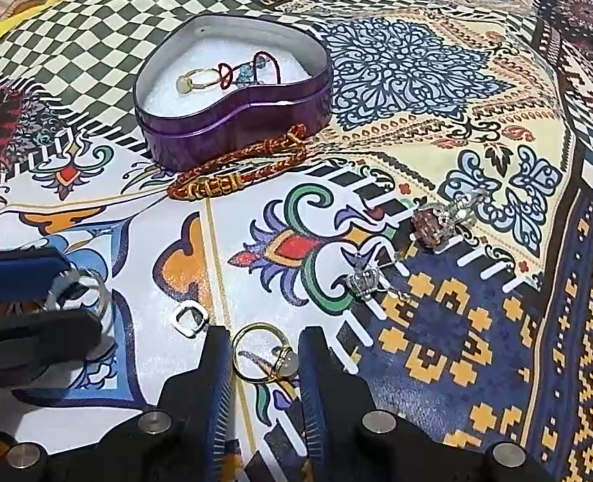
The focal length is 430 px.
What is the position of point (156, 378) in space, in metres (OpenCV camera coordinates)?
(-0.039, 0.039, 0.113)

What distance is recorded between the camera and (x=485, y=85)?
22.8 cm

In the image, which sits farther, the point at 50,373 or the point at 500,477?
the point at 50,373

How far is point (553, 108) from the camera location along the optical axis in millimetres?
204

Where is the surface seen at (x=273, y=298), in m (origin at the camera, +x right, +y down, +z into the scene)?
(-0.007, 0.018, 0.132)

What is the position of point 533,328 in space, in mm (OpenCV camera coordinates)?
(90, 33, 141)

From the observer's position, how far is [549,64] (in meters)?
0.29

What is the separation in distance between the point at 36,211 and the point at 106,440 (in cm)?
15.3

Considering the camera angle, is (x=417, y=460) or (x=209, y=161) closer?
(x=417, y=460)

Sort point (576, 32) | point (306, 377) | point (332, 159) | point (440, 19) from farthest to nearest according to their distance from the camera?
point (576, 32), point (440, 19), point (332, 159), point (306, 377)

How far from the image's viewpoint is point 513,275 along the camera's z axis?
150 millimetres

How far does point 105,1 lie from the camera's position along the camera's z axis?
0.28 m

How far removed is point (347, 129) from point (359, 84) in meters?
0.04

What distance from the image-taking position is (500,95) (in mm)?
213

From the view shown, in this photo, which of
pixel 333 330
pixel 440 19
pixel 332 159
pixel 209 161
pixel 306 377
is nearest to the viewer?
pixel 306 377

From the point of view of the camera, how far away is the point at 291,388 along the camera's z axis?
11.5cm

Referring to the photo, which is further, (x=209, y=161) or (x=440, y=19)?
(x=440, y=19)

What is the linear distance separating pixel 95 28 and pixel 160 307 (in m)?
0.25

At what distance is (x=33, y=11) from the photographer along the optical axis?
353 millimetres

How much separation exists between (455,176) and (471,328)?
0.07 m

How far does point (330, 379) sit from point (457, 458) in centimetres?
3.5

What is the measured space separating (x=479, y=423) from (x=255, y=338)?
7.3 centimetres

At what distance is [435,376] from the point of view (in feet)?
0.39
